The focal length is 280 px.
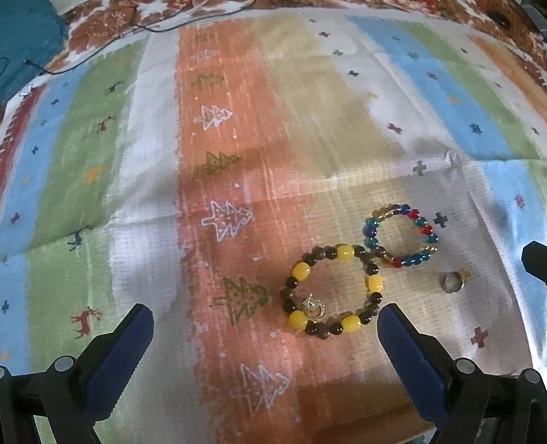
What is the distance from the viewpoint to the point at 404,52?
1.200 ft

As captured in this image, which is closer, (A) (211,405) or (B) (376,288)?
(A) (211,405)

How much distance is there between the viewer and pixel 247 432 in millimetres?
150

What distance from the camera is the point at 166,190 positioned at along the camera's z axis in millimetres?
242

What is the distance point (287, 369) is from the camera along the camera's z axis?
177mm

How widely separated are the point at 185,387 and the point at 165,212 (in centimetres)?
14.5

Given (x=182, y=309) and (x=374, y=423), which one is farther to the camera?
(x=182, y=309)

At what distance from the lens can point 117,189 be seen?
24.4 cm

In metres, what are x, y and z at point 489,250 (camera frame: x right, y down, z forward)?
(0.211, 0.025, 0.211)

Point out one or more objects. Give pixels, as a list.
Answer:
- yellow-and-brown bead bracelet [332, 289]
- small metal ring [451, 282]
- multicolour bead bracelet [399, 236]

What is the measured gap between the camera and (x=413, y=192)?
24.0 centimetres

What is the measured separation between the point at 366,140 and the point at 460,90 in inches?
9.49

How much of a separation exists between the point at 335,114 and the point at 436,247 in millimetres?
174

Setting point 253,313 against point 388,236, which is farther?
point 388,236

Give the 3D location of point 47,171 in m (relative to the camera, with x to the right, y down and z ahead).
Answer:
(-0.284, -0.067, 0.263)

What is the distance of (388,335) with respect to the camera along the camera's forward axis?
3.97 inches

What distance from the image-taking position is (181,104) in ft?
0.976

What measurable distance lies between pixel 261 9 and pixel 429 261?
1.728 feet
